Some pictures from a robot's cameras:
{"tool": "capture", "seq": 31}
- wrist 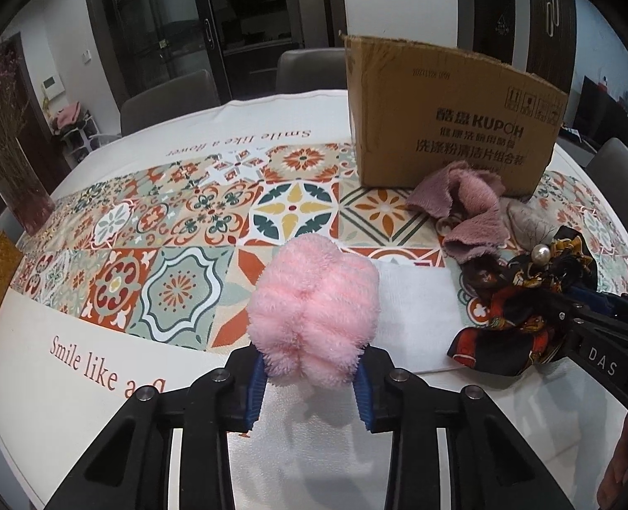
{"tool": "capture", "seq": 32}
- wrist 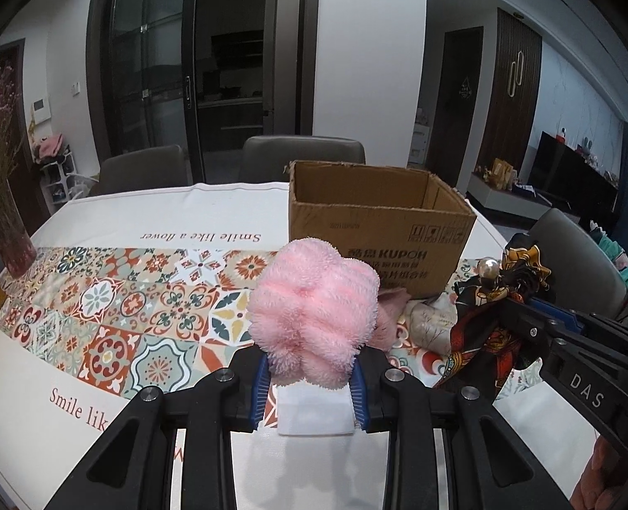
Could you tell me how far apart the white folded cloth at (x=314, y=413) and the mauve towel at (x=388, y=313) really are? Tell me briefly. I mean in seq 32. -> roughly 0.150 meters
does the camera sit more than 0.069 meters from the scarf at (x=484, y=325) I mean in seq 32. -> Yes.
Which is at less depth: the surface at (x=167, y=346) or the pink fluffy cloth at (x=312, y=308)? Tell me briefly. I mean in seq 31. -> Pretty sure it's the pink fluffy cloth at (x=312, y=308).
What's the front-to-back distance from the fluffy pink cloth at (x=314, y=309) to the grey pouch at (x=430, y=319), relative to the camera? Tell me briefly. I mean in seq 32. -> My estimate is 0.229 meters.
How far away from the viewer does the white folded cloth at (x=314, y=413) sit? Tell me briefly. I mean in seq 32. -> About 0.232 meters.
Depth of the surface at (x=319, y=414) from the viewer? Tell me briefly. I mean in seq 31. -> The camera is 0.134 meters from the surface at (x=319, y=414).
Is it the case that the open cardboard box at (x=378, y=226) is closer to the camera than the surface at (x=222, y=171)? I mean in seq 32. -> Yes.
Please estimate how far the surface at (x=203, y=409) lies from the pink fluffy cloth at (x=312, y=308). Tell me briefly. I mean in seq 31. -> Straight line: 0.054 meters.
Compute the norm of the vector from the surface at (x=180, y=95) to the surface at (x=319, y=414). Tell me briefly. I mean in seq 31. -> I'd say 0.817 meters.
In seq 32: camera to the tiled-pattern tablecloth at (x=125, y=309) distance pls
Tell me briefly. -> Roughly 0.315 meters.
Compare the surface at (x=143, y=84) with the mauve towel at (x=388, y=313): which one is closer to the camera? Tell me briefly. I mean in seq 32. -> The mauve towel at (x=388, y=313) is closer to the camera.
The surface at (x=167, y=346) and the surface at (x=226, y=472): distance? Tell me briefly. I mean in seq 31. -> About 0.157 meters, straight-line.
